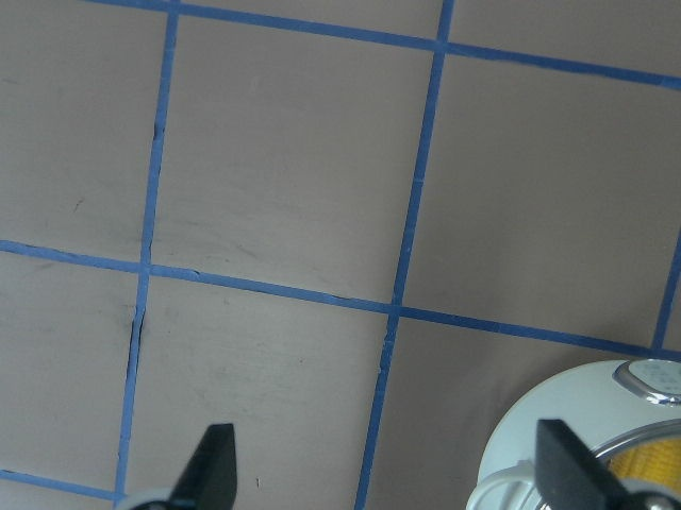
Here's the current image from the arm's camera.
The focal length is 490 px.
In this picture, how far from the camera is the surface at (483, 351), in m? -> Estimated at 0.453 m.
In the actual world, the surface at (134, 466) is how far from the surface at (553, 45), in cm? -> Around 55.4 cm, point to point.
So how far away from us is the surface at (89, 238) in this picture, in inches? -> 18.2 in, roughly.
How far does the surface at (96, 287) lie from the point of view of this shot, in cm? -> 46.8 cm.
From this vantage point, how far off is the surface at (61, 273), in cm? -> Depth: 46.8 cm.
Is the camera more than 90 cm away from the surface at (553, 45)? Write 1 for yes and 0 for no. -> 0
